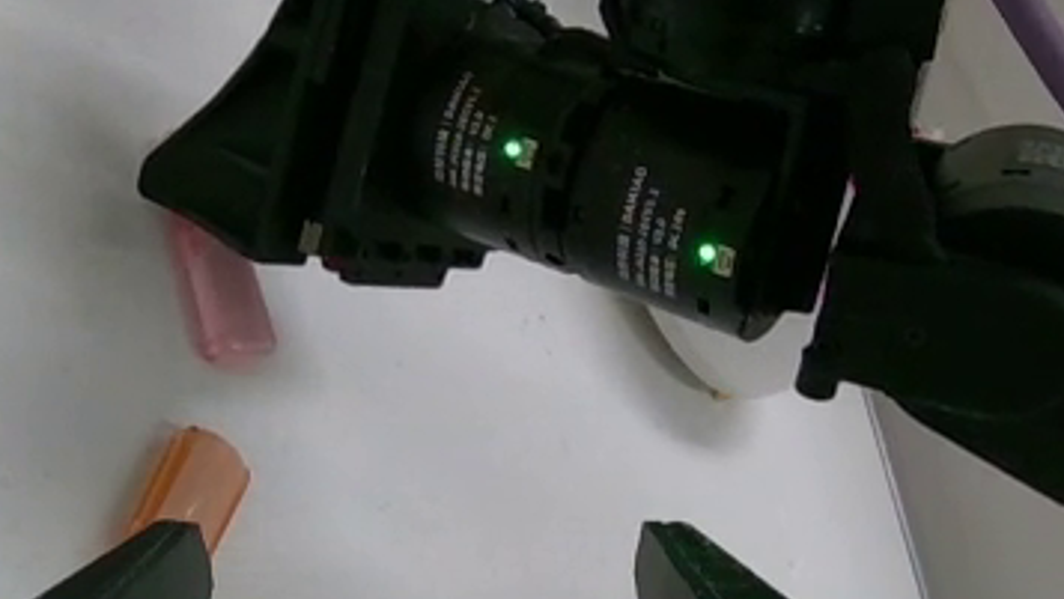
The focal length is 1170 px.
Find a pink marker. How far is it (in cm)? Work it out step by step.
Location: (222, 293)
Endpoints: (182, 299), (253, 277)
Size in pixels = sqrt((253 - 182)**2 + (299 - 277)**2) = 74 px
Physical size ~ 2.5 cm
Depth = focal length * physical size / size in pixels = 1170 * 2.5 / 74 = 39.5 cm
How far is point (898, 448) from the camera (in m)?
0.87
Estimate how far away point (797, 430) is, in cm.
71.1
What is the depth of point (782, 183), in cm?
25.7
